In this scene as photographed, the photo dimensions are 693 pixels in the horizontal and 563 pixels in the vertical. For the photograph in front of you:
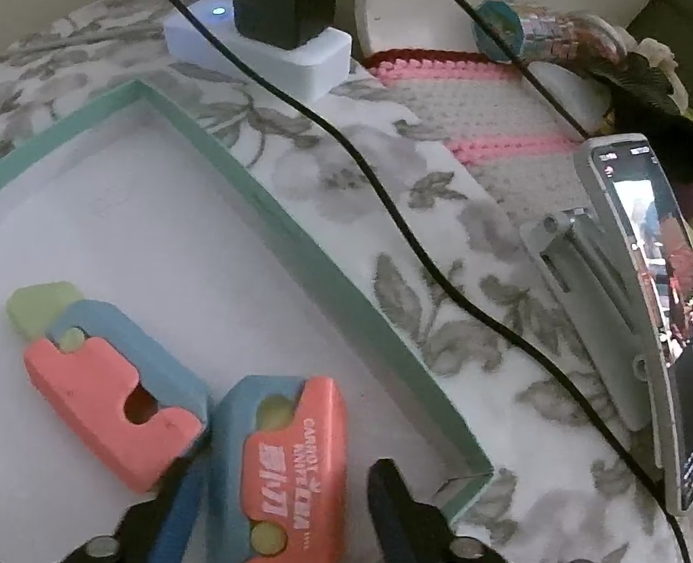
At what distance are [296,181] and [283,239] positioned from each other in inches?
1.63

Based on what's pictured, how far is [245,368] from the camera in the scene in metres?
0.137

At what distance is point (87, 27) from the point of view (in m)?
0.257

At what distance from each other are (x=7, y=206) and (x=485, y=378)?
23.2 cm

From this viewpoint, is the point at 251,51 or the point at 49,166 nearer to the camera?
the point at 49,166

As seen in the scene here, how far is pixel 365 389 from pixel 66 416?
0.330ft

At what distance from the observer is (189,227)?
162 mm

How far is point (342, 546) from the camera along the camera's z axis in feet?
0.333

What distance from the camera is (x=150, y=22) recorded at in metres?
0.256

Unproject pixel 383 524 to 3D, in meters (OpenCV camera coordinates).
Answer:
(0.010, 0.055, 0.084)

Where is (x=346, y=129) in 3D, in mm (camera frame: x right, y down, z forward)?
(2, -78, 203)

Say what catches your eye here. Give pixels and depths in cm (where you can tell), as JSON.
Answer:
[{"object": "teal-rimmed white tray", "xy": [312, 259], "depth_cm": 14.3}, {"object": "power strip", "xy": [314, 66], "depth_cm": 19.4}, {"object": "propped phone", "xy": [672, 322]}]

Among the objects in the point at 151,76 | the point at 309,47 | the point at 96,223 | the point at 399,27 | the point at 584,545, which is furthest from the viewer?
the point at 399,27

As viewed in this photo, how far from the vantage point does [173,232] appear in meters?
0.160

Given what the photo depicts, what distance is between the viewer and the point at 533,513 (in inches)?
5.00

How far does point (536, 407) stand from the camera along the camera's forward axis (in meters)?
0.146

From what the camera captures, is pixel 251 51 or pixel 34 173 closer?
pixel 34 173

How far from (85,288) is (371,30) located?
234mm
